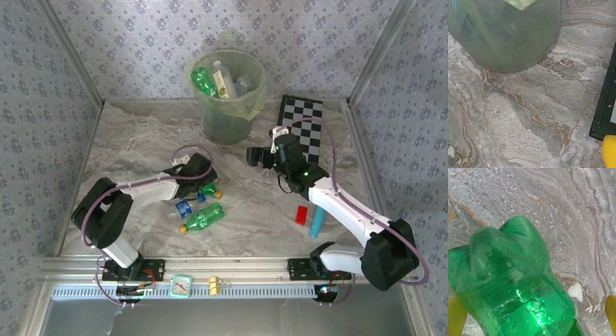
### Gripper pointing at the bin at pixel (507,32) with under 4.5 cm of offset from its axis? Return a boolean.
true

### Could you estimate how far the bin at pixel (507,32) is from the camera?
roughly 25.3 cm

